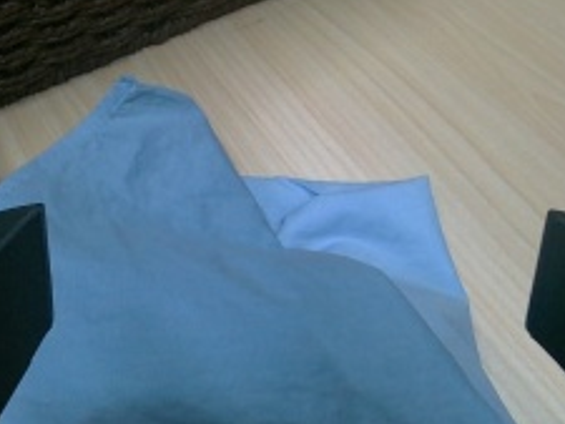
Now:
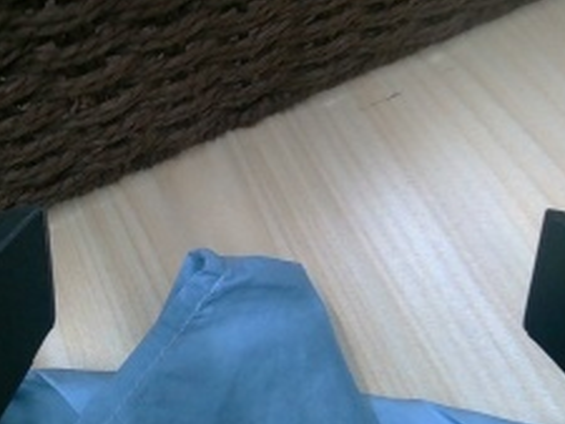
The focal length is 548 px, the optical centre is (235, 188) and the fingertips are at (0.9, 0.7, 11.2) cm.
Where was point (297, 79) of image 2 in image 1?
[188, 6]
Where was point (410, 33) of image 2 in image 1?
out of view
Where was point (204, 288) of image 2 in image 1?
[124, 90]
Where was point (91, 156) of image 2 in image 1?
[47, 52]
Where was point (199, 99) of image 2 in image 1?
[120, 13]
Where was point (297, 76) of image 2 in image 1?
[188, 4]
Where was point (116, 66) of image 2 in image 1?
out of view
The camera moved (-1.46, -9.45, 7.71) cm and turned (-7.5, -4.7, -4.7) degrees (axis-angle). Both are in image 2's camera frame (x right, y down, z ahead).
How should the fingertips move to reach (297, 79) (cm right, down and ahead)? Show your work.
In image 1: (188, 6)
Lens distortion: small
Corrected for the turn = (188, 6) rotated by (7.5, 4.7, 4.7) degrees = (251, -79)
Disparity in y = -79 − 79 = -158 px
Pixels from centre = -79 − 188 = -267 px
Depth = (focal length × move down − pixels from centre × move ahead) / disparity = (548 × (-9.45) − (-267) × 7.71) / (-158) = (-5178.6 − (-2058.57)) / (-158) = -3120.03 / (-158) = 19.7 cm
Right of the camera = (x − centre x) × depth / focal length = (297 − 235) × 19.7 / 548 = 2.2 cm
Down from the camera = (y − centre y) × depth / focal length = (79 − 188) × 19.7 / 548 = -3.9 cm
Offset = (right, down, depth) − fingertips = (2.2, -3.9, 19.7) − (0.9, 0.7, 11.2) = (1.3, -4.6, 8.5) cm
Would the fingertips close on that exact spot? no
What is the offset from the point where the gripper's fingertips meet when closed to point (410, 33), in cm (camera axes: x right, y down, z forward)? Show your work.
In image 1: out of view, so can't triangulate
Depth by eye ≈ 20.4 cm
Right of the camera = (x − centre x) × depth / focal length = (410 − 235) × 20.4 / 548 = 6.5 cm
Down from the camera = (y − centre y) × depth / focal length = (33 − 188) × 20.4 / 548 = -5.8 cm
Offset = (right, down, depth) − fingertips = (6.5, -5.8, 20.4) − (0.9, 0.7, 11.2) = (5.6, -6.5, 9.2) cm
Would the fingertips close on that exact spot? no
